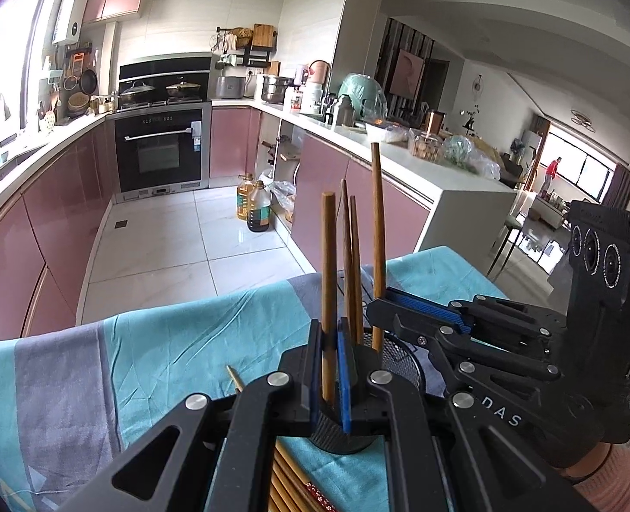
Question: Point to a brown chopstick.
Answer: (x=328, y=282)

